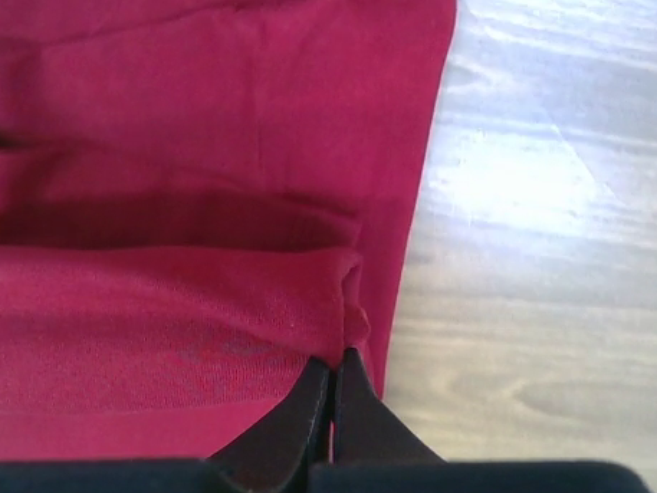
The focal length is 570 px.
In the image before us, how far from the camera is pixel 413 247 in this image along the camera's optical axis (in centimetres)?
22.7

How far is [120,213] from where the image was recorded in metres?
0.211

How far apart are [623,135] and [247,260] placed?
0.138 metres

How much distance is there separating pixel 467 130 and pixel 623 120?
2.14 inches

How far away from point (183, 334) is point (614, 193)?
0.164 meters

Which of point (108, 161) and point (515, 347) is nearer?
point (108, 161)

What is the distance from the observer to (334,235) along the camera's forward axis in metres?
0.209

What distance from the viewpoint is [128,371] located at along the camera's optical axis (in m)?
0.190

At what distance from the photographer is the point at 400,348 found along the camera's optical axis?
0.253 metres

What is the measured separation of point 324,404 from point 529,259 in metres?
0.149

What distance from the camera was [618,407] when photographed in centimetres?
26.6

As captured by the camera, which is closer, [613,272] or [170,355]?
[170,355]

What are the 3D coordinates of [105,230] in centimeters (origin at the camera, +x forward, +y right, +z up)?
(21.3, -8.1, 0.5)

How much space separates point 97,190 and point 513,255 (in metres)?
0.160

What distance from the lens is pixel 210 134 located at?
0.200 meters

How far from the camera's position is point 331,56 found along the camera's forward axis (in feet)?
0.610

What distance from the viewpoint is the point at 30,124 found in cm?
20.2

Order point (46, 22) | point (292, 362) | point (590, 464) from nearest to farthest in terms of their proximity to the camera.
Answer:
point (590, 464) < point (292, 362) < point (46, 22)

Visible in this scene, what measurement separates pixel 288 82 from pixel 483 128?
70mm

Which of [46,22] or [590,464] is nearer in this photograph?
[590,464]

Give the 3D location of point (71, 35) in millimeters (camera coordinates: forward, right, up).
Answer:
(189, -81, 67)

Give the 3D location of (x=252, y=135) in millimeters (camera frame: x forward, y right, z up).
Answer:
(200, -26, 38)

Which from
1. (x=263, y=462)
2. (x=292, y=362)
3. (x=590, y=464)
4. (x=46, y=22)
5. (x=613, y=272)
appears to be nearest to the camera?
(x=590, y=464)
